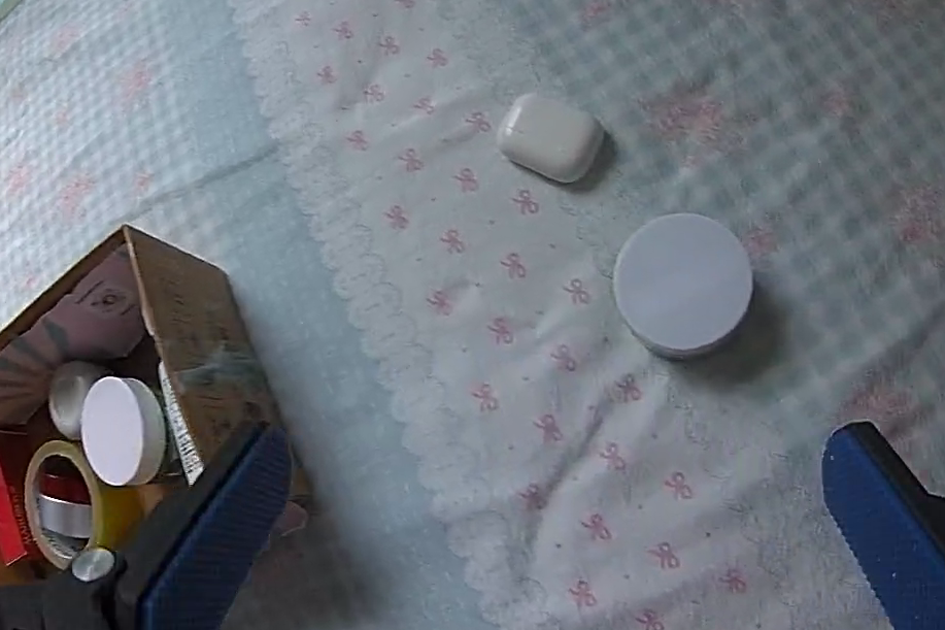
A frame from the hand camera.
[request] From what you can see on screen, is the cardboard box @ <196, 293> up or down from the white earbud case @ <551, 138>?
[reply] Down.
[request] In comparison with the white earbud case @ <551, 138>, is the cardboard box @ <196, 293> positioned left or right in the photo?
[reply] Left.
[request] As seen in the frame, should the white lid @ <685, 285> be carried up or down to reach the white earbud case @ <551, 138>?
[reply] Up.
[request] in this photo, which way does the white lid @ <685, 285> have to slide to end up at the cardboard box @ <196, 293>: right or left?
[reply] Left.
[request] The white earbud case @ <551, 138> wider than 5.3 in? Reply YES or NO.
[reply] NO.
